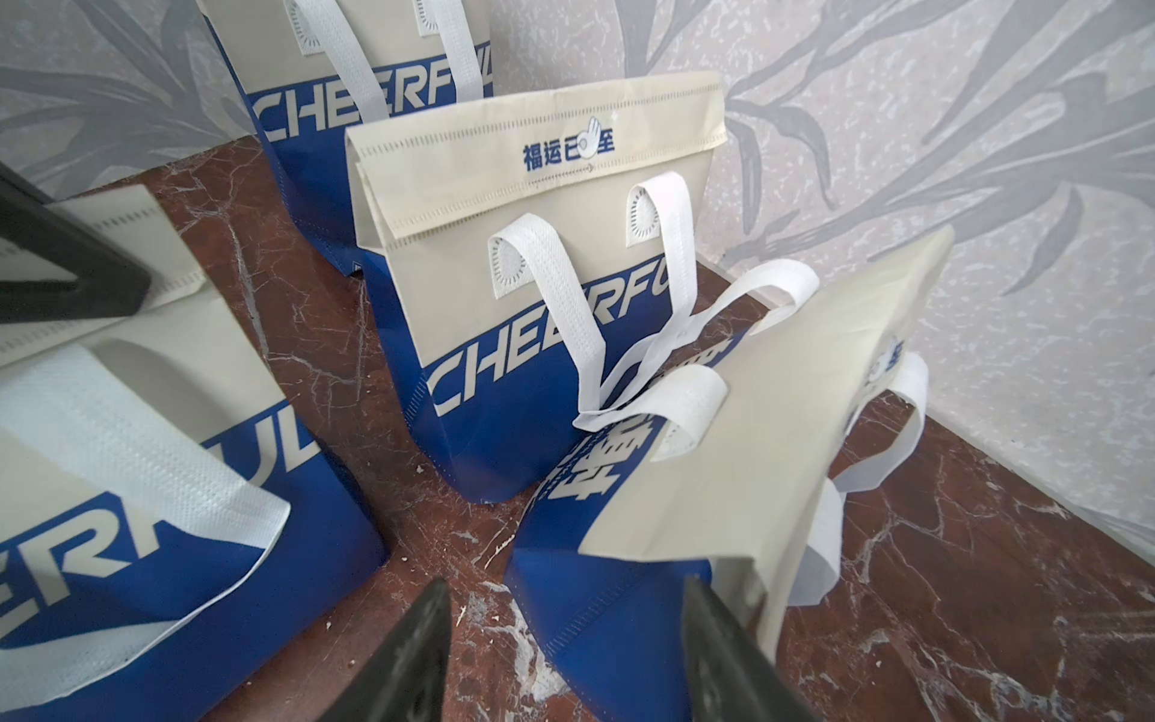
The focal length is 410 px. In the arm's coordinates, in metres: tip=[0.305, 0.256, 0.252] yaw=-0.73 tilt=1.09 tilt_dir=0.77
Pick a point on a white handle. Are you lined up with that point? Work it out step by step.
White handle: at (94, 452)
Going straight down, the gripper lands at: (518, 649)
Offset right in the image ≈ -0.145 m
Offset up in the image ≈ 0.036 m
Image right, in the arm's axes = (cos(yaw), sin(yaw)) = (cos(-0.73), sin(-0.73)) = (0.745, -0.667)
Image up, in the arm's axes = (-sin(yaw), cos(yaw)) = (0.667, 0.745)
Move = offset right × image right + offset up × image up = -0.145 × (0.745, -0.667) + 0.036 × (0.667, 0.745) = (-0.084, 0.124) m
Goal = tip + move = (0.305, 0.256) + (-0.084, 0.124) = (0.221, 0.380) m
Length of the move = √((-0.084)² + 0.124²) = 0.150 m
Lined up (within 0.02 m)? 0.150 ≥ 0.02, so no
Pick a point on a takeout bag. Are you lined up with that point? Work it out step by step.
Takeout bag: at (551, 154)
Going straight down, the gripper lands at: (518, 649)
Offset right in the image ≈ -0.010 m, after correcting for the viewing angle (in raw pixels, the point is right of the landing spot)
Offset up in the image ≈ 0.156 m
Image right, in the arm's axes = (cos(yaw), sin(yaw)) = (cos(-0.73), sin(-0.73)) = (0.745, -0.667)
Image up, in the arm's axes = (-sin(yaw), cos(yaw)) = (0.667, 0.745)
Move = offset right × image right + offset up × image up = -0.010 × (0.745, -0.667) + 0.156 × (0.667, 0.745) = (0.097, 0.123) m
Goal = tip + move = (0.305, 0.256) + (0.097, 0.123) = (0.402, 0.379) m
Length of the move = √(0.097² + 0.123²) = 0.157 m
Lined up (within 0.02 m)? 0.157 ≥ 0.02, so no
